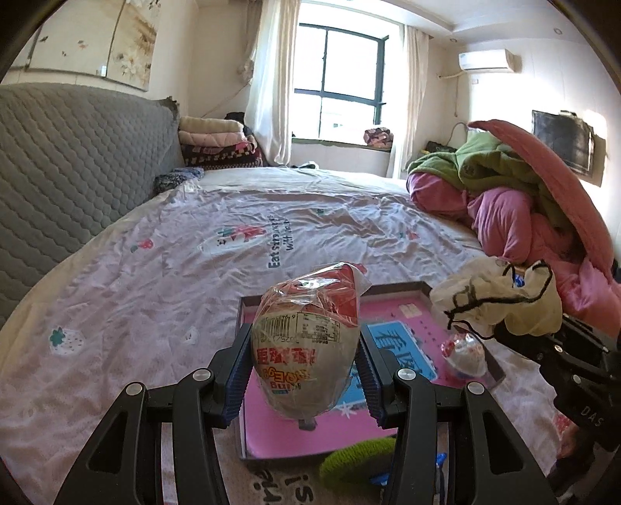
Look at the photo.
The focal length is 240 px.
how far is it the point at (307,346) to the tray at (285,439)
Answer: about 16.4 centimeters
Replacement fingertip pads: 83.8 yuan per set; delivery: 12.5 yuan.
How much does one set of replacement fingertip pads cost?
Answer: One set costs 83.8 yuan.
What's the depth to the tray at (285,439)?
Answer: about 18.3 centimeters
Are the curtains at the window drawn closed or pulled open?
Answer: They are pulled open to the sides of the window.
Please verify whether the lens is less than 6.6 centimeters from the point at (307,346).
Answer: no
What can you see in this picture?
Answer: I can see my gripper holding a plastic-wrapped package over a pink-bottomed tray on a bed, with a padded grey headboard, piled bedding and a bright window around it.
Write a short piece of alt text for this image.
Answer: Black robot grippers above a bed, one holding a wrapped package over a pink tray.
